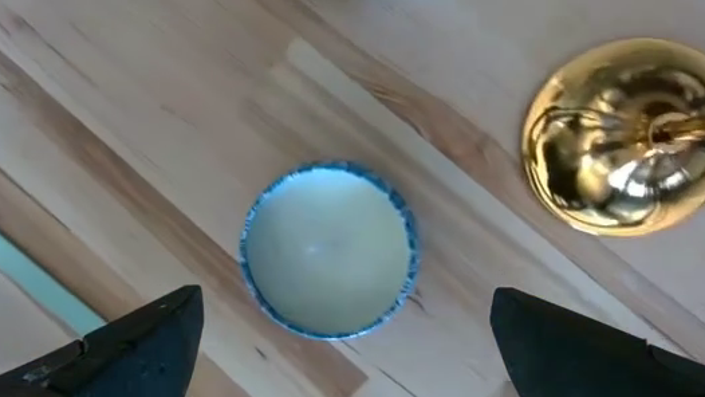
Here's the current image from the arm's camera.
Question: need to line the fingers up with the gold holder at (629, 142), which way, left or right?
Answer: right

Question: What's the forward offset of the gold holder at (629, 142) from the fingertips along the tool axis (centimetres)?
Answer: 4.3

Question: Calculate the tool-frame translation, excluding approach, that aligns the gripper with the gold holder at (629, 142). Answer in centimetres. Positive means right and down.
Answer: 9.1, -3.8

